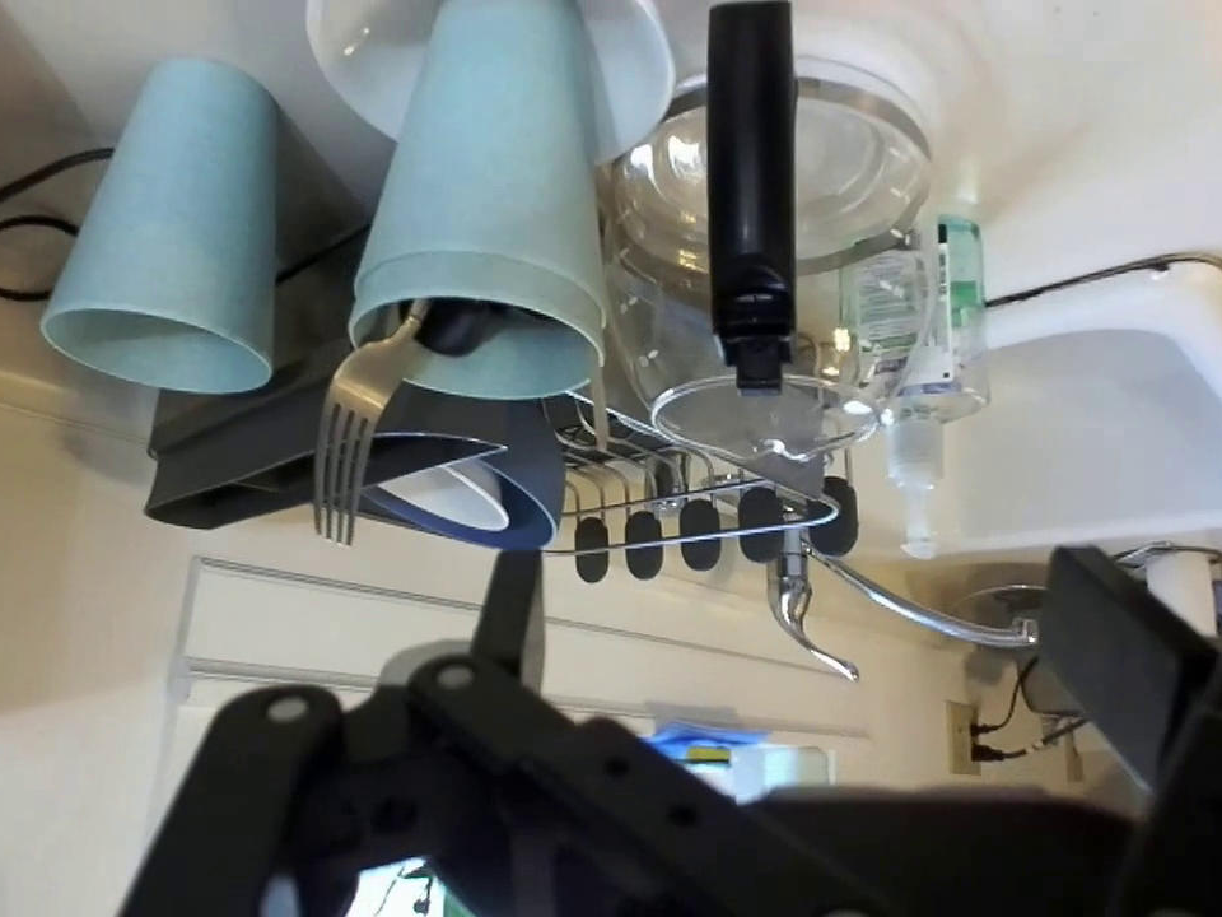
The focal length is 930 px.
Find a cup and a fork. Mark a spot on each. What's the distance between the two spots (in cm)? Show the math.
Cup: pixel (486, 153), depth ≈ 30.9 cm
Fork: pixel (369, 395), depth ≈ 33.8 cm
Offset in the image plane ≈ 9.1 cm
Depth offset = 33.8 − 30.9 = 2.9 cm
Total distance = √(offset in the image plane² + depth offset²) = √(9.1² + 2.9²) = 9.6 cm
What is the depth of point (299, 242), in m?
0.531
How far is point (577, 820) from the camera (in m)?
0.086
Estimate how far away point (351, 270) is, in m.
0.421
